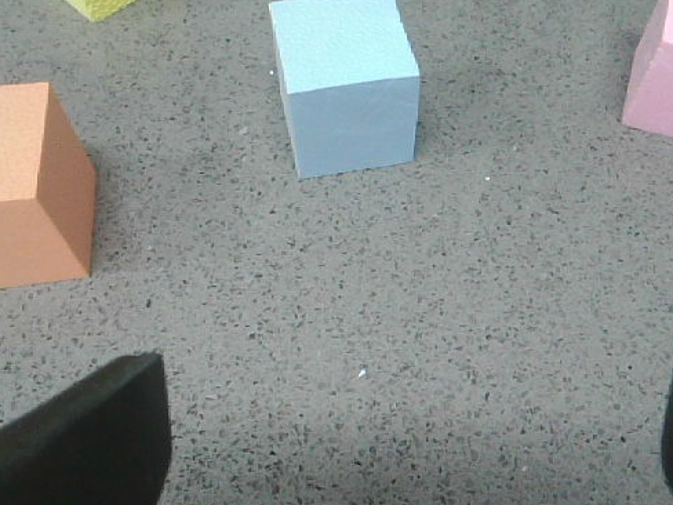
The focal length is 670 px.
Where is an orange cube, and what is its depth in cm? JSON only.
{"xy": [33, 169], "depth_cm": 25.7}
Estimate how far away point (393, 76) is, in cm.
29.7
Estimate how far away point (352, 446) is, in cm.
27.0
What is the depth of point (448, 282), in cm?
31.2
